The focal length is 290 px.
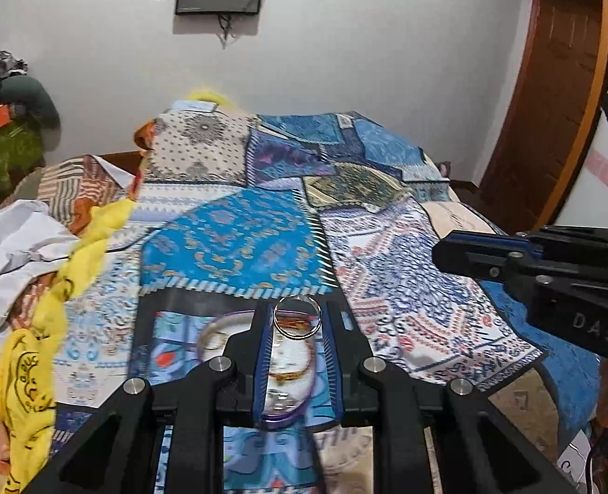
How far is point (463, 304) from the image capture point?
0.874ft

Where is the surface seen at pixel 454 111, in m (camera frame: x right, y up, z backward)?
(1.055, 0.936, -1.630)

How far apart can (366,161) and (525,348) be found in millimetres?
613

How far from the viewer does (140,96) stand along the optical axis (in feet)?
3.726

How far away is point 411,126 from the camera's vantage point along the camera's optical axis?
1.661 metres

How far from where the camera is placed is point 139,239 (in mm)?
380

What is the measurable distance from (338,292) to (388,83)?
1570 millimetres

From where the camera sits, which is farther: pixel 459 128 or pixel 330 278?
pixel 459 128

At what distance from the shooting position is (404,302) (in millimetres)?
255

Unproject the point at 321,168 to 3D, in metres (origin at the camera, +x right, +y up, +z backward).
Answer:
(0.037, 0.161, -0.574)

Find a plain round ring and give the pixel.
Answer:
(297,316)

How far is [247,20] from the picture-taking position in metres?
1.039

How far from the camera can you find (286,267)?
329 mm

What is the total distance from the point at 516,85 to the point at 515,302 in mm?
2190

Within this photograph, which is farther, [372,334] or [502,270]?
[372,334]

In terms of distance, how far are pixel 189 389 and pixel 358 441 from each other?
0.153 meters

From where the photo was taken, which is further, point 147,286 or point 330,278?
point 330,278

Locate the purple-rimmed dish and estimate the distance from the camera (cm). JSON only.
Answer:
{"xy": [284, 418], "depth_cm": 17.6}

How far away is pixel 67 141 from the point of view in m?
1.115
